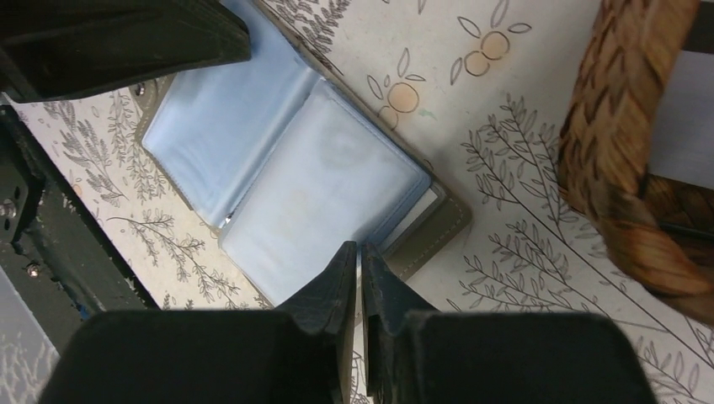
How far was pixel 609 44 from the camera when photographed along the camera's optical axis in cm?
7.7

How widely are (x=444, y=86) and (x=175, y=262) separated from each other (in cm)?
18.0

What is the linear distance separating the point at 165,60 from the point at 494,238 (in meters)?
0.147

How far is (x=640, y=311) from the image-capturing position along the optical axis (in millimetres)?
120

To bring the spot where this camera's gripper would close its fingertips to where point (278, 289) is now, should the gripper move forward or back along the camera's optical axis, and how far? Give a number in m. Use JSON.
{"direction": "forward", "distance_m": 0.026}

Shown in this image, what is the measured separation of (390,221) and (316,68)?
0.072 metres

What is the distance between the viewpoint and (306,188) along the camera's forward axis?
159 mm

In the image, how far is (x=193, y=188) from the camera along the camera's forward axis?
192mm

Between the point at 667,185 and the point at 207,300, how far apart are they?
215 millimetres

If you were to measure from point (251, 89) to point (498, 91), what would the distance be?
10.6 centimetres

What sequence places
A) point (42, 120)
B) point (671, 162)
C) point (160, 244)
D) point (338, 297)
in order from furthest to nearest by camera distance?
point (42, 120) > point (160, 244) > point (671, 162) > point (338, 297)

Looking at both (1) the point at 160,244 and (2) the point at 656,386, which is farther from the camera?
(1) the point at 160,244

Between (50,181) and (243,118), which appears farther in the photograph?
(50,181)

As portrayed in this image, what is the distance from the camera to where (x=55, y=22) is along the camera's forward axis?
122 millimetres

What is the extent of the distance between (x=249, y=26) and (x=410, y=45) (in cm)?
7.5

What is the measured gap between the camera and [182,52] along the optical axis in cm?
14.5

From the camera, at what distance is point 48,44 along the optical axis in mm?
128

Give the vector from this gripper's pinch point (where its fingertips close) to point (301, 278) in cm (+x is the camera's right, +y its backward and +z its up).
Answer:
(-2.6, -1.8, -1.5)

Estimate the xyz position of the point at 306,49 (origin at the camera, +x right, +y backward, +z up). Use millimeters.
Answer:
(-23, -156, 67)

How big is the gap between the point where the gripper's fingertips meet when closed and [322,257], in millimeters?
21

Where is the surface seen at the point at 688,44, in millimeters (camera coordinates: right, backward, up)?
(94, -103, 46)

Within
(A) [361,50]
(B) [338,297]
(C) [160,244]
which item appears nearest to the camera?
(B) [338,297]

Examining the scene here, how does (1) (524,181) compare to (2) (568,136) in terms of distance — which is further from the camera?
(1) (524,181)

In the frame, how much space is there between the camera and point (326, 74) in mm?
153

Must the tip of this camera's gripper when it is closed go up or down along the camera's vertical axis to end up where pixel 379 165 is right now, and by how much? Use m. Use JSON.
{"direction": "up", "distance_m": 0.034}

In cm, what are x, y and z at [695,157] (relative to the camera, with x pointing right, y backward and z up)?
(10.0, -10.8, 1.4)

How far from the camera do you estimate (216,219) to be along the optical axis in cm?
18.8
